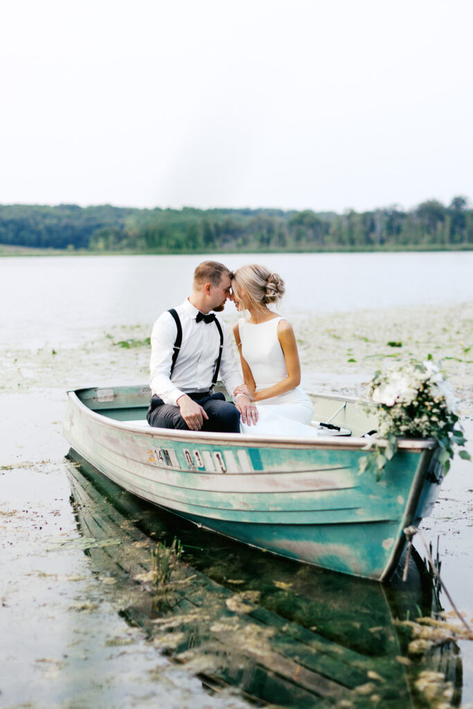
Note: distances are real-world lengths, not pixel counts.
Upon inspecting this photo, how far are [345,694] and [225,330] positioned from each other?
8.27 feet

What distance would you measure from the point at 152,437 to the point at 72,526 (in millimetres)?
948

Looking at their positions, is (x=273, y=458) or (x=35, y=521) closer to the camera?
(x=273, y=458)

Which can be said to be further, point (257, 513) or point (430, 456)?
point (257, 513)

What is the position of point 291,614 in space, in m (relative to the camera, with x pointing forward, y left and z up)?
(3.60, -0.27, -1.28)

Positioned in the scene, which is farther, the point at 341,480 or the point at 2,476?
the point at 2,476

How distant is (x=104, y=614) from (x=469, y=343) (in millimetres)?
11045

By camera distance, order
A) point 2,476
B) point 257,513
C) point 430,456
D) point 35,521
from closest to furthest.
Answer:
point 430,456, point 257,513, point 35,521, point 2,476

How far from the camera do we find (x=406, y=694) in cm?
289

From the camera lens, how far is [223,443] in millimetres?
4051

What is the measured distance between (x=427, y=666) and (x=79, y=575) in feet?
6.47

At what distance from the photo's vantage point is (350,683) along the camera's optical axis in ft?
9.82

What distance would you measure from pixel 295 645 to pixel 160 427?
1.78 m

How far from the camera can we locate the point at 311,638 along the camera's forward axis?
3371 mm

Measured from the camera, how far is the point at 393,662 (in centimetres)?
313

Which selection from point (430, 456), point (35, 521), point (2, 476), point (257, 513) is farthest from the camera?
point (2, 476)

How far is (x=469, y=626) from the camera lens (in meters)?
3.46

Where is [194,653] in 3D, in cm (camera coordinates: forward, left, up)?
(321, 18, -131)

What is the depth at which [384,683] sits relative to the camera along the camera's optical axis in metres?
2.98

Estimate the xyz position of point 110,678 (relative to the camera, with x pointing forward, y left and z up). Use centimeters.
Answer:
(304, 52, -134)

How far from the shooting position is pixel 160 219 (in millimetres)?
73000

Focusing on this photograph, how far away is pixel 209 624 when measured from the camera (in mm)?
3480

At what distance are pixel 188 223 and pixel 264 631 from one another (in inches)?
3019
